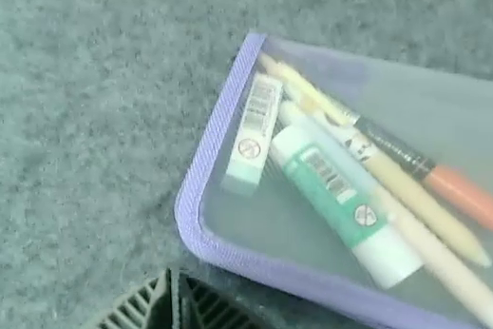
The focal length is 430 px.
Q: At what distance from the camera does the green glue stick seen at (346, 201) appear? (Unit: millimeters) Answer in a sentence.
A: Seen from the camera, the green glue stick seen at (346, 201) lies at a depth of 196 mm.
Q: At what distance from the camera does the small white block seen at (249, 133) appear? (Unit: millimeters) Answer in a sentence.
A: Seen from the camera, the small white block seen at (249, 133) lies at a depth of 210 mm.
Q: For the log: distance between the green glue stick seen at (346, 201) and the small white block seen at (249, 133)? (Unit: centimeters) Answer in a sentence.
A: The distance separating the green glue stick seen at (346, 201) and the small white block seen at (249, 133) is roughly 5.6 cm.
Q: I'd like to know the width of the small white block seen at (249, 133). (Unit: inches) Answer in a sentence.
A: The small white block seen at (249, 133) measures 0.7 in across.
